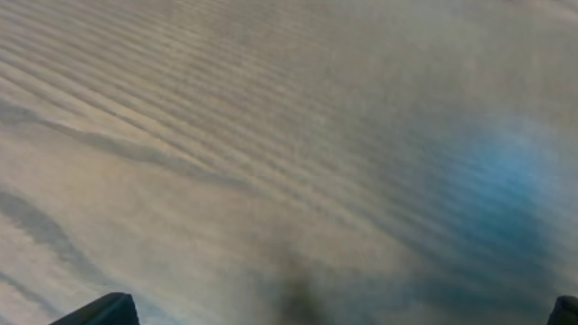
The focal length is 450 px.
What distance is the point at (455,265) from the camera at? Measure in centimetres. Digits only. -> 19.2
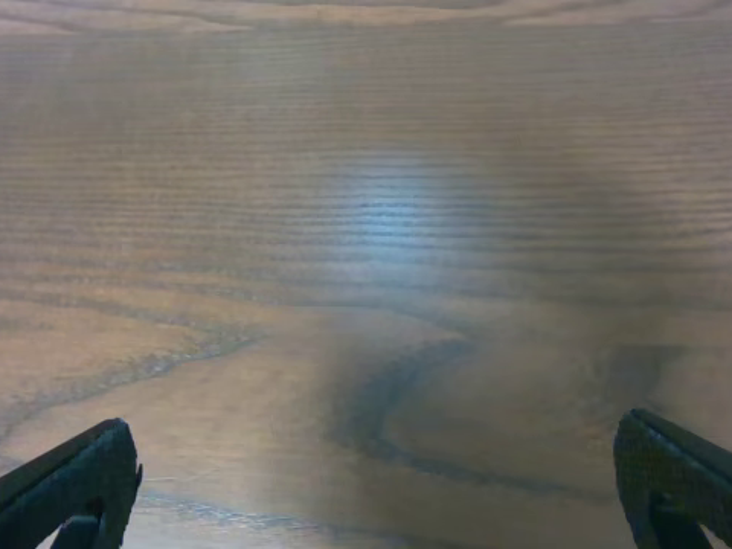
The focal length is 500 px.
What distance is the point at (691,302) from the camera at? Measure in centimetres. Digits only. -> 18.9
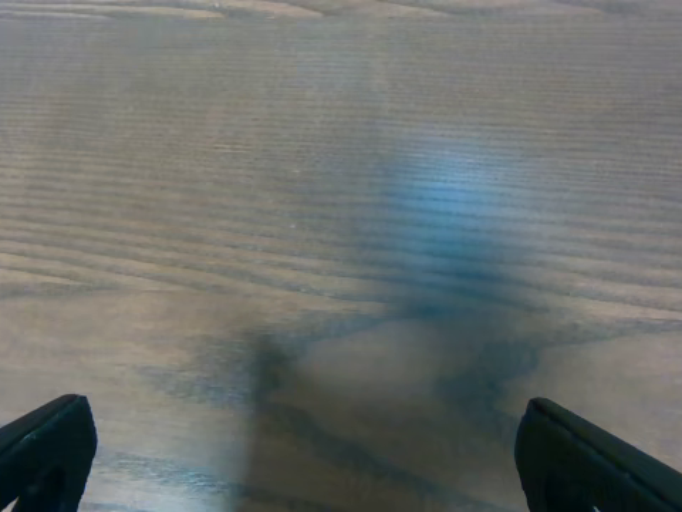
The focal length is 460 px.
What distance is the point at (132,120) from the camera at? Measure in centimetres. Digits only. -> 24.6
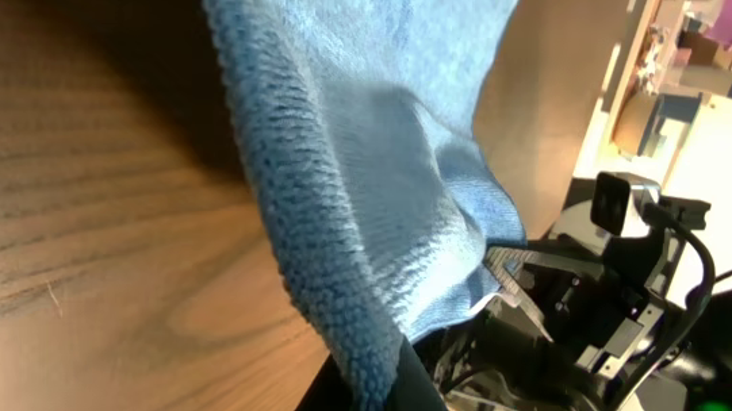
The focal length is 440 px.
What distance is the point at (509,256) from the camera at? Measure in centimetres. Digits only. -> 30.2
